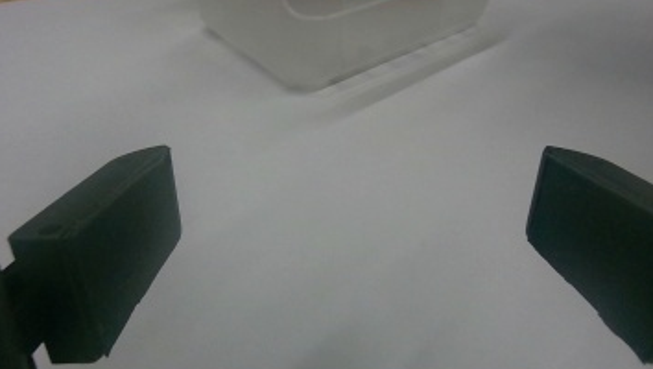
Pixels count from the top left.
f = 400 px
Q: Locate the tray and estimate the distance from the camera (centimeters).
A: (251, 10), 25.1 cm
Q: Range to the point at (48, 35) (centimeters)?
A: 29.6 cm
